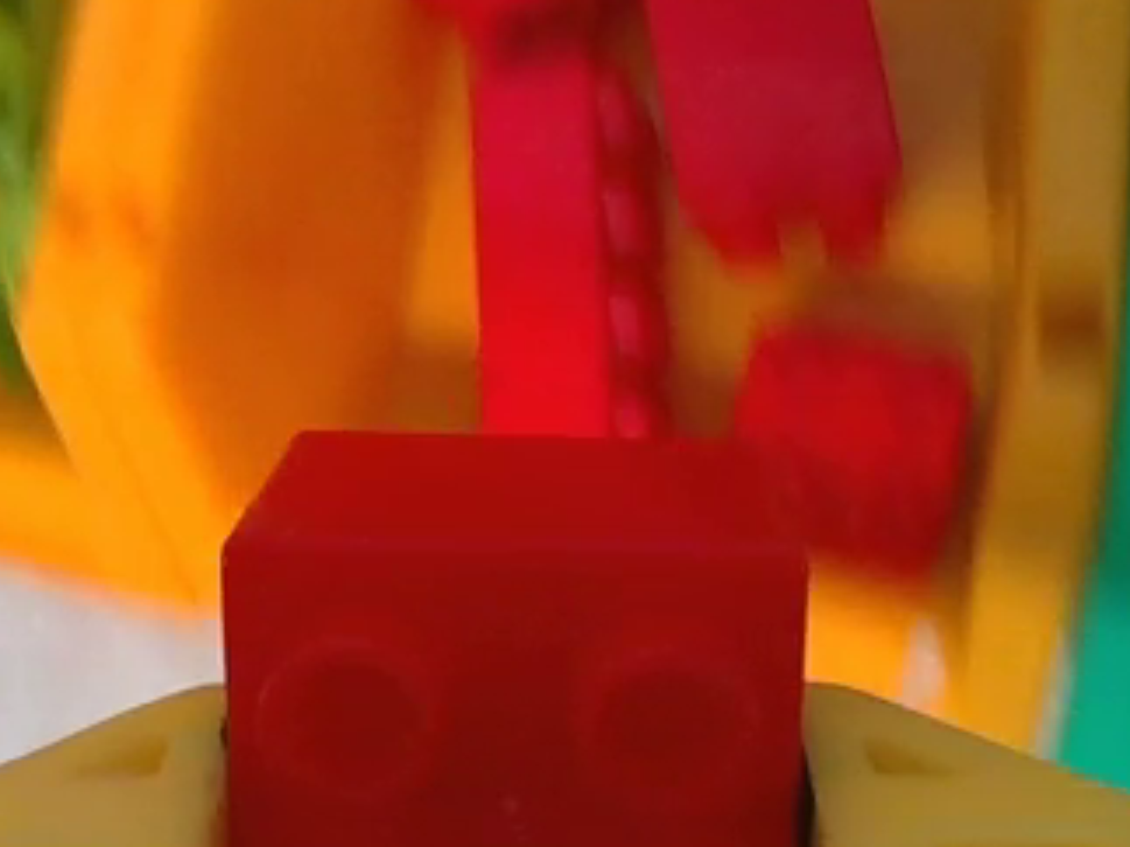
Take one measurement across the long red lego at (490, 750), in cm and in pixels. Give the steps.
True size ≈ 3.1 cm
Endpoints: (229, 750), (799, 750)
Size in pixels = 799 - 229 = 570 px
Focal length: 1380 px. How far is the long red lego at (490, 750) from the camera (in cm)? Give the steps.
Depth = focal length · true size / size in pixels = 1380 · 3.1 / 570 = 7.5 cm
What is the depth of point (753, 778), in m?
0.075
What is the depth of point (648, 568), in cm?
7.4
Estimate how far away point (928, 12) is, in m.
0.225
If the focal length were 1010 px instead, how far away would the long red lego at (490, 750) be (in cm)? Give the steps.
Depth = focal length · true size / size in pixels = 1010 · 3.1 / 570 = 5.5 cm
